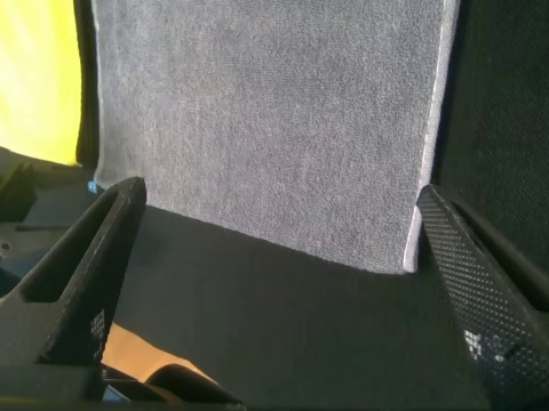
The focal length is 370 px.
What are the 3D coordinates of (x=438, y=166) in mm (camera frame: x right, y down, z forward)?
(91, -22, 213)

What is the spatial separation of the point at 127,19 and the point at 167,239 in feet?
0.677

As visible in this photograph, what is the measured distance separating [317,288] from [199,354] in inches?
6.46

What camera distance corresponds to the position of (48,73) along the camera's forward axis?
0.422 metres

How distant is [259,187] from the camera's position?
0.279 metres

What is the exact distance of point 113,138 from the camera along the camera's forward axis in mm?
371

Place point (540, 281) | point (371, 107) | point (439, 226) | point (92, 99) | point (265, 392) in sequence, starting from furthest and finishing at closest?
point (92, 99) → point (265, 392) → point (371, 107) → point (439, 226) → point (540, 281)

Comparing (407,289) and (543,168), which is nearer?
(543,168)

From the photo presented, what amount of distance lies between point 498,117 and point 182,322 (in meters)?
0.316

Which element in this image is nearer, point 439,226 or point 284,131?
point 439,226

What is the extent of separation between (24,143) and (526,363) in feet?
1.889

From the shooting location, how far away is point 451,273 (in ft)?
0.354

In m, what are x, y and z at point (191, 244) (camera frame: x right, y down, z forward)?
(-0.078, 0.037, 0.343)

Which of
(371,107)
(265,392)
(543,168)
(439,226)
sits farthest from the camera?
(265,392)

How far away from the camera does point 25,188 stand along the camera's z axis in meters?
0.367

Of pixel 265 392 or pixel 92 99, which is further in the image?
pixel 92 99

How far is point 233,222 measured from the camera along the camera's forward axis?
0.297 meters

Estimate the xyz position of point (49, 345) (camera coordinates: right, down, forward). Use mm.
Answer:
(-42, 26, 66)

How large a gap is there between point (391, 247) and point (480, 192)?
0.188 feet

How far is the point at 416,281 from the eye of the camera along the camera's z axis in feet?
0.758

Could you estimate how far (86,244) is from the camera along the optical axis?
0.092 metres

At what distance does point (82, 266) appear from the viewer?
84 millimetres
